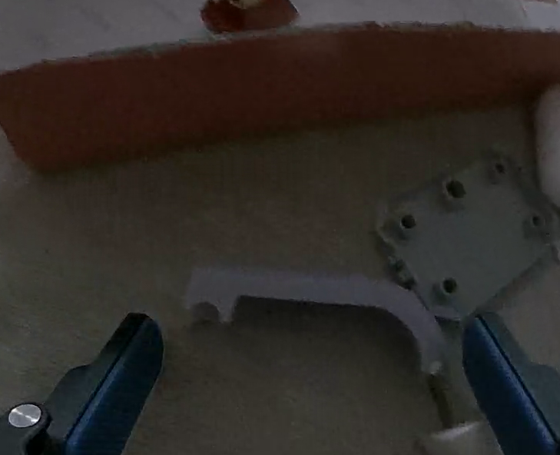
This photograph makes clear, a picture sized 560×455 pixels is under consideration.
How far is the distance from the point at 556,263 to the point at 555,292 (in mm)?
12

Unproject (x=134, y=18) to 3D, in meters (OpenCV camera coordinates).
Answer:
(-0.060, -0.082, 0.170)

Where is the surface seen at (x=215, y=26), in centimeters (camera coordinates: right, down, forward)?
(-2.4, -7.2, 15.8)

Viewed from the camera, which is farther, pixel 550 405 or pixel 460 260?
pixel 460 260

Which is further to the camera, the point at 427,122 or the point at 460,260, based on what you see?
the point at 427,122

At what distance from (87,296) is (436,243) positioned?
0.11 metres

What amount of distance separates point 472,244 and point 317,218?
52 mm

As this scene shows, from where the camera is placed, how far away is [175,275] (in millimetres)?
134

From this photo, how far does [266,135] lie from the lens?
0.507 feet

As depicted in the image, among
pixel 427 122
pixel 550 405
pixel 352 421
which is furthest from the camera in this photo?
pixel 427 122

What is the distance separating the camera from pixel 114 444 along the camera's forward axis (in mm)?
86

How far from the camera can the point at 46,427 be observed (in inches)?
2.87

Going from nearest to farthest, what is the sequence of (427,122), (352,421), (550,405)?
(550,405), (352,421), (427,122)

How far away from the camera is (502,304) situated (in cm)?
14.3

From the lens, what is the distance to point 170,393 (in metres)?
0.12

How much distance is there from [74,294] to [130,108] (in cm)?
5.6

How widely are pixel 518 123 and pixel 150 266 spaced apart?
15.2 cm

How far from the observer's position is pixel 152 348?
113 mm

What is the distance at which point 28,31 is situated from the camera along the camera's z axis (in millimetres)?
150

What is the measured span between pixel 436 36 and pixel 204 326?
105 millimetres

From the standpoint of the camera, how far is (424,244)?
5.63 inches

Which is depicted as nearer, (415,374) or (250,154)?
(415,374)

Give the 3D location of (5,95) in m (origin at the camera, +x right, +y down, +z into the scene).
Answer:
(-0.071, -0.032, 0.102)
